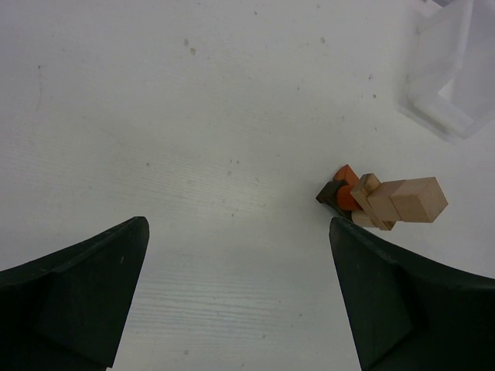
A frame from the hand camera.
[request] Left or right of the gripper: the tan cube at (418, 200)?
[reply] right
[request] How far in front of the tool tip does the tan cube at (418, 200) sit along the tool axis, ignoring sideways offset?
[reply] 88 millimetres
